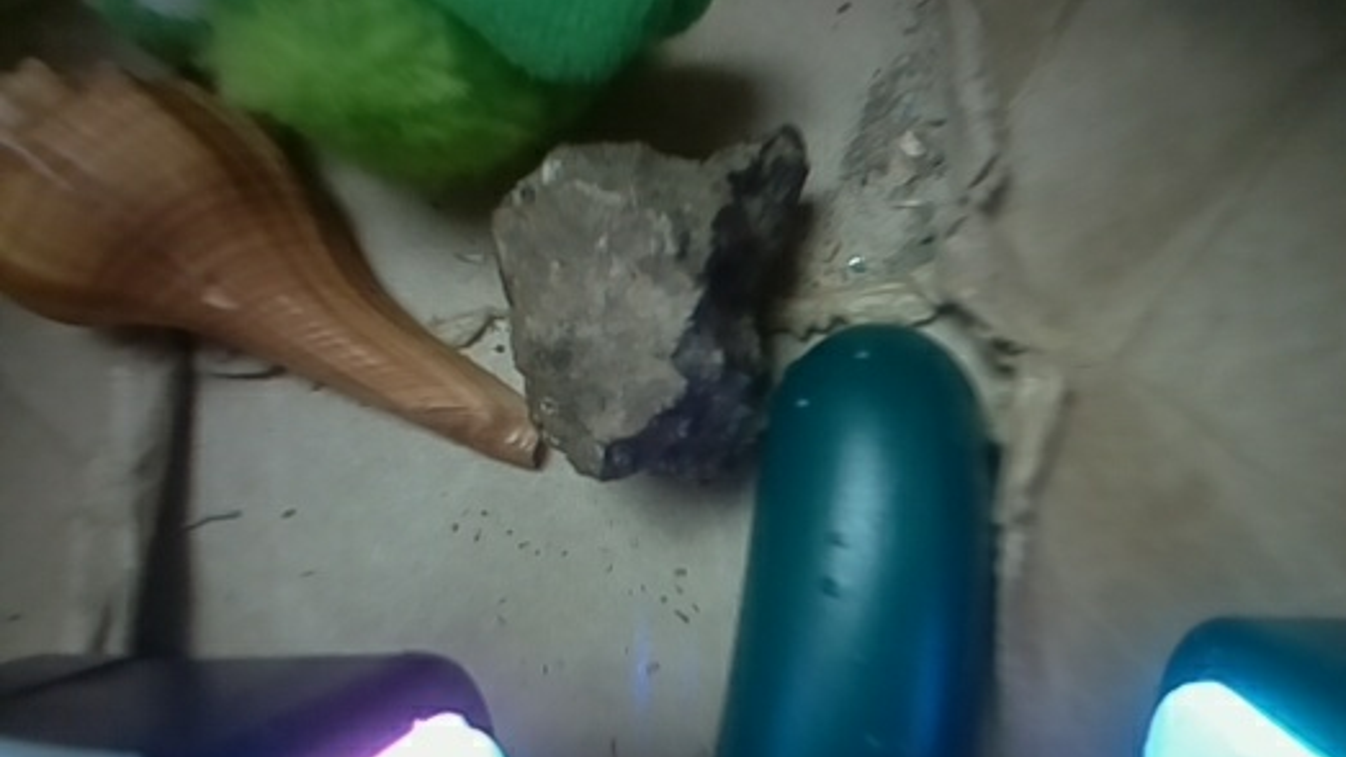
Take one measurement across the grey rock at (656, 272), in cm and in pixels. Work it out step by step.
Physical span ≈ 3.2 cm
Endpoints: (645, 148), (675, 473)
Span in pixels = √((675 - 645)² + (473 - 148)²) = 326 px
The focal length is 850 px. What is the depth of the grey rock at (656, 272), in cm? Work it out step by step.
Distance from the camera = focal length × physical span / span in pixels = 850 × 3.2 / 326 = 8.3 cm
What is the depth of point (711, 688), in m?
0.10
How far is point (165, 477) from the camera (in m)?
0.10
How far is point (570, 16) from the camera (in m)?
0.08
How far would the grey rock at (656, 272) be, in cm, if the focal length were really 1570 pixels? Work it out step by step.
Distance from the camera = focal length × physical span / span in pixels = 1570 × 3.2 / 326 = 15.4 cm
